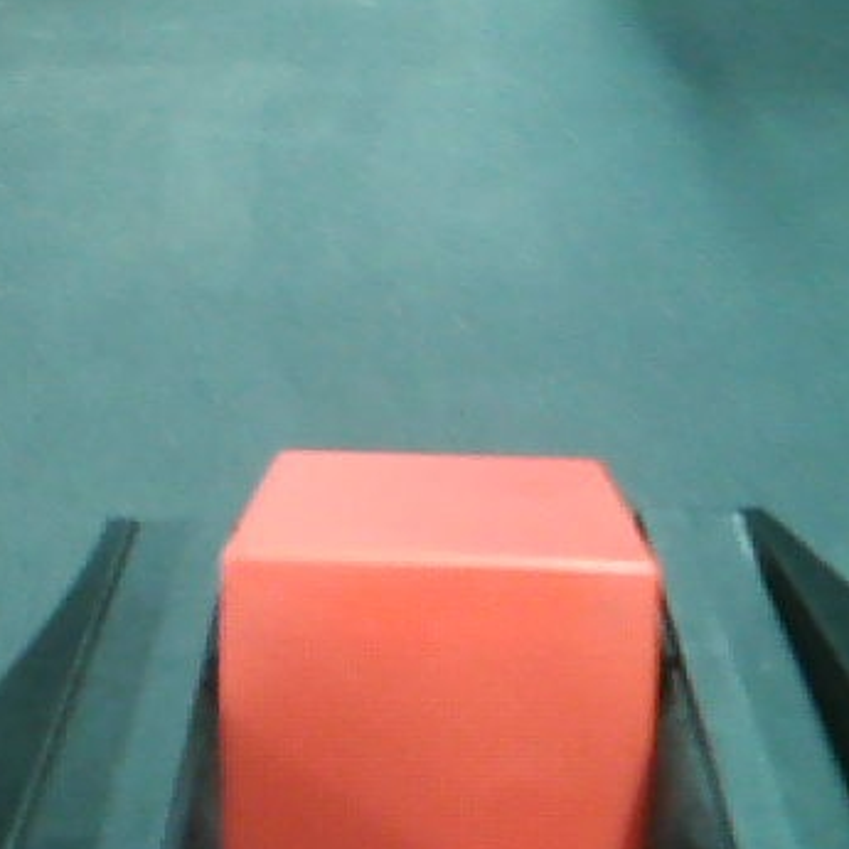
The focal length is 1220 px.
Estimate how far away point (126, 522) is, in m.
0.103
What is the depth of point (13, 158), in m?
0.642
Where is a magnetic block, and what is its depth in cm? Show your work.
Position in the image: (439, 636)
Edges: (220, 674), (658, 674)
Span in the image = 658 - 220 = 438 px
Actual span ≈ 3.2 cm
Depth = focal length × actual span / span in the image = 1220 × 3.2 / 438 = 8.9 cm
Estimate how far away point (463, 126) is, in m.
0.660
